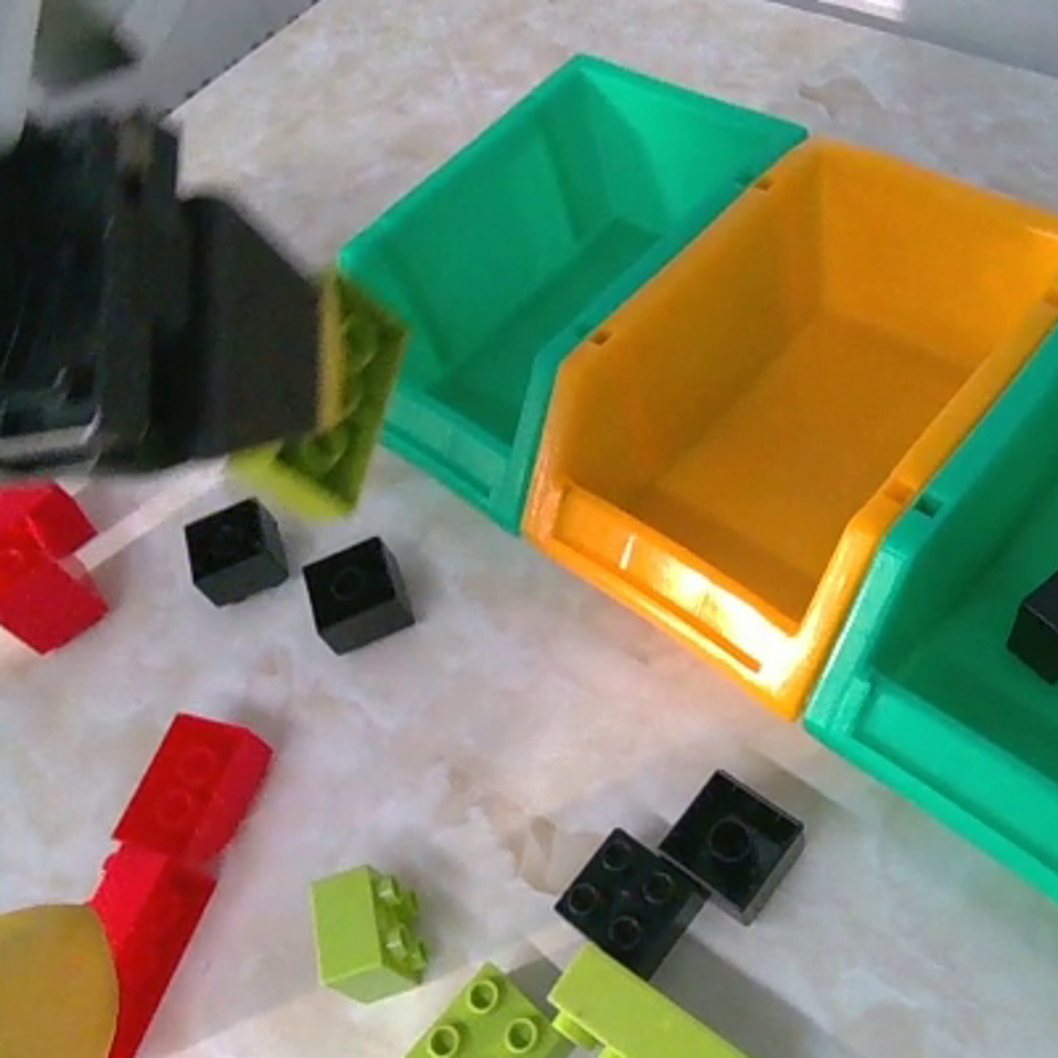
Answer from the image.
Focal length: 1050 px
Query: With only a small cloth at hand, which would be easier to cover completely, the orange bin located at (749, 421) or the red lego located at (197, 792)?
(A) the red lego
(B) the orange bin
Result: A
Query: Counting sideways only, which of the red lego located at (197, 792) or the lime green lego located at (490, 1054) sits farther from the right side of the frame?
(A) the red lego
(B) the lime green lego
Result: A
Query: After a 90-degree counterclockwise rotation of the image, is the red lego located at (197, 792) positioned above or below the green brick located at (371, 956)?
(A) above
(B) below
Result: B
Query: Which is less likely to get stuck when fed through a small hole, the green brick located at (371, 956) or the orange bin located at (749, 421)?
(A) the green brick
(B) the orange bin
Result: A
